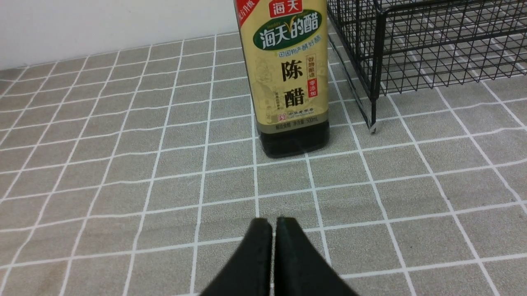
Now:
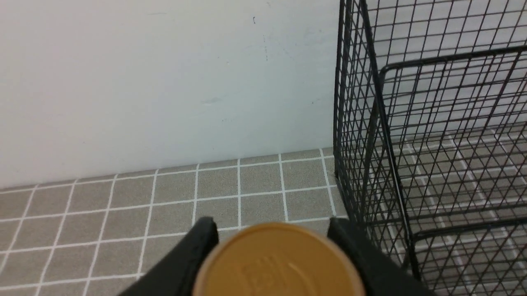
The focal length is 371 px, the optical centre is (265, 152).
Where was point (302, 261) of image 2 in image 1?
out of view
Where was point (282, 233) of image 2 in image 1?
moved
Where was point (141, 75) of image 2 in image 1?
out of view
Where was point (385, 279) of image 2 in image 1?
on the gripper
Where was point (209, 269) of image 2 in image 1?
on the gripper
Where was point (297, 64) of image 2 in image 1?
out of view
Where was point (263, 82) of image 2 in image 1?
out of view
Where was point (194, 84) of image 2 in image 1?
out of view
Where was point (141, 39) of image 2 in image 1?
out of view
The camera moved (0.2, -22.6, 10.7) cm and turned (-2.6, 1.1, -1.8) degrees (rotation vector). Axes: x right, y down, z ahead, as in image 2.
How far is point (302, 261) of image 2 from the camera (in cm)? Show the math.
Match in image 1: out of view, so can't triangulate
Depth by eye ≈ 7.2 cm
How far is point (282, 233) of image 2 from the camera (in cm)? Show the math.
Match in image 1: it moved, so can't triangulate
Depth by eye ≈ 7.6 cm
